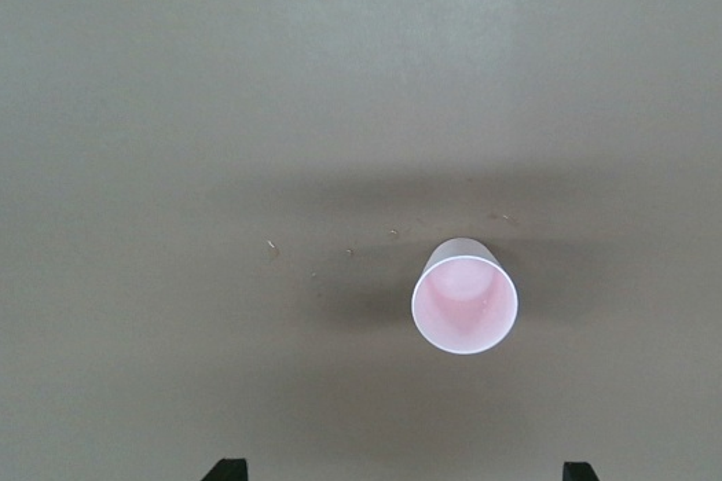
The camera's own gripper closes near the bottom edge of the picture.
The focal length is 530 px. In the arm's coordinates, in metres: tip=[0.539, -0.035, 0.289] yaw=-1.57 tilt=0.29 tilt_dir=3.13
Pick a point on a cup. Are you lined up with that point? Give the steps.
Cup: pixel (462, 307)
Where the gripper would land: (429, 212)
Offset right in the image ≈ 0.026 m
Offset up in the image ≈ -0.078 m
Image right, in the arm's axes = (cos(yaw), sin(yaw)) = (cos(-1.57), sin(-1.57)) = (0.001, -1.000)
Image up, in the arm's axes = (-sin(yaw), cos(yaw)) = (1.000, 0.001)
Move = offset right × image right + offset up × image up = 0.026 × (0.001, -1.000) + (-0.078) × (1.000, 0.001) = (-0.078, -0.026) m
Goal = tip + move = (0.539, -0.035) + (-0.078, -0.026) = (0.461, -0.061) m
Distance to move = √((-0.078)² + (-0.026)²) = 0.082 m
Lined up (within 0.02 m)? 0.082 ≥ 0.02, so no
